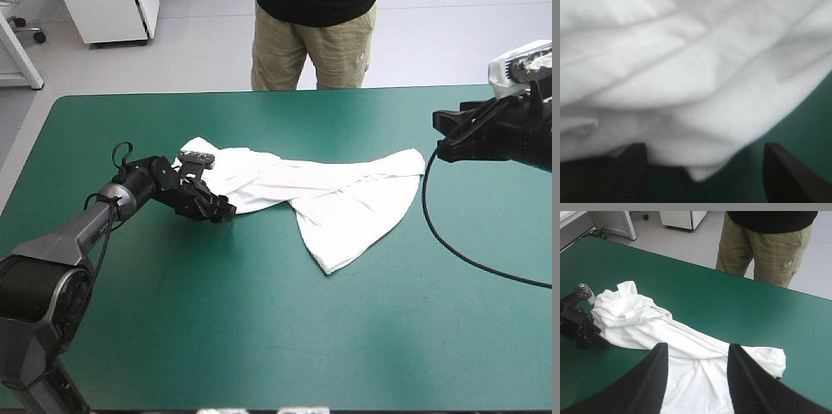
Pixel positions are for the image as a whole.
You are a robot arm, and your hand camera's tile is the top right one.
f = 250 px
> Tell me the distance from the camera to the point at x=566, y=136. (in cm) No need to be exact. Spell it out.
twelve centimetres
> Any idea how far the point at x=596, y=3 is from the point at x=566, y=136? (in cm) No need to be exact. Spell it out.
six centimetres
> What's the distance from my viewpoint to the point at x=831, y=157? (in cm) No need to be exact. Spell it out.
fifteen centimetres
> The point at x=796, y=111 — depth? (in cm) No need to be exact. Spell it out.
fourteen centimetres
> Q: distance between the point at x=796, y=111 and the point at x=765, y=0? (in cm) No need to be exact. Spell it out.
seven centimetres
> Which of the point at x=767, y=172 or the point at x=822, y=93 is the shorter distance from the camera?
the point at x=767, y=172
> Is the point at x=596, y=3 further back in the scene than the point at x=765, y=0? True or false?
false
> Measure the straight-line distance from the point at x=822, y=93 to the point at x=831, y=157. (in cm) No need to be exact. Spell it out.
four centimetres
